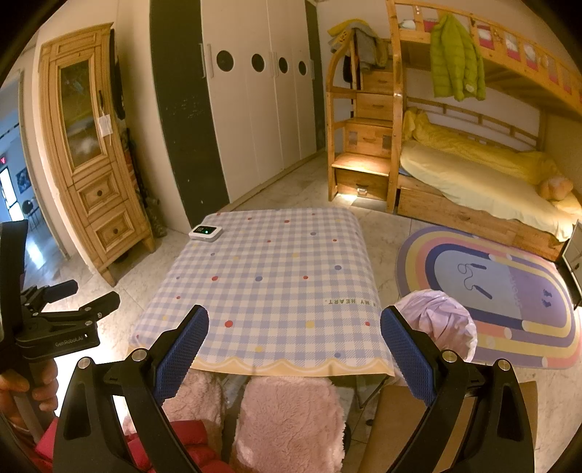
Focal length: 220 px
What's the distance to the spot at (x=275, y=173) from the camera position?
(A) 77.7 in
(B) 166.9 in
A
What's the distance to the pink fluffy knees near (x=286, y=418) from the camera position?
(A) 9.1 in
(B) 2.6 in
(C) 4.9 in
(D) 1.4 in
A
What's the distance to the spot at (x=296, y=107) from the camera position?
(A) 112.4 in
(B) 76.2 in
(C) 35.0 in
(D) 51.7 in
B
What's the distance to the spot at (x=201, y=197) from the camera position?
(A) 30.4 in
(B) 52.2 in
B
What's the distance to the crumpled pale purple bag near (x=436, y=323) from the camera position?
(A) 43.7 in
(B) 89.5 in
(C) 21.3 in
C
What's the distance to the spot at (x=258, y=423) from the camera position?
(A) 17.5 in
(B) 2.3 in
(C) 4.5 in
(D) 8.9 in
D
